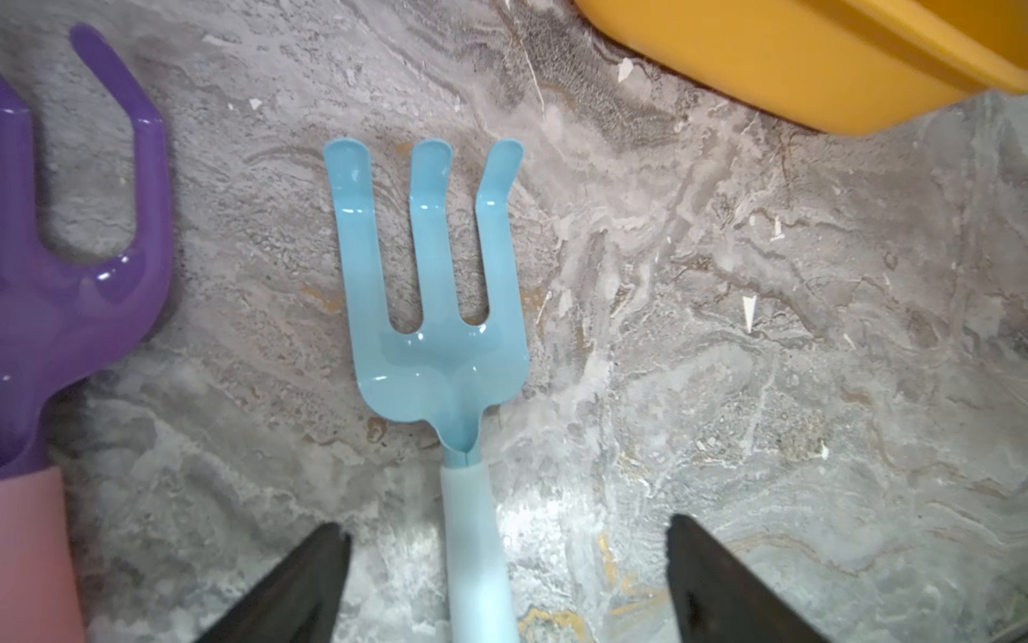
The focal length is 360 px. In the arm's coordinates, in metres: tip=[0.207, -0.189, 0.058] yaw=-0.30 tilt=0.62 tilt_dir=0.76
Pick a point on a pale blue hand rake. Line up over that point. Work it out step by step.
Pale blue hand rake: pixel (437, 373)
Where the gripper would land: (466, 477)
Offset right in the picture ≈ -0.012 m
Offset up in the picture ≈ 0.037 m
Picture right, in the arm's axes = (cos(yaw), sin(yaw)) = (cos(-0.30), sin(-0.30)) = (0.955, -0.296)
Picture up, in the arm's axes = (-sin(yaw), cos(yaw)) = (0.296, 0.955)
Move = offset right * picture right + offset up * picture up = -0.012 * (0.955, -0.296) + 0.037 * (0.296, 0.955) = (-0.001, 0.039) m
Target = tip + move = (0.207, -0.189) + (-0.001, 0.039) = (0.206, -0.150) m
Length of the move = sqrt((-0.001)^2 + 0.039^2) = 0.039 m
Lined up to begin with (within 0.02 m)? 0.039 >= 0.02, so no
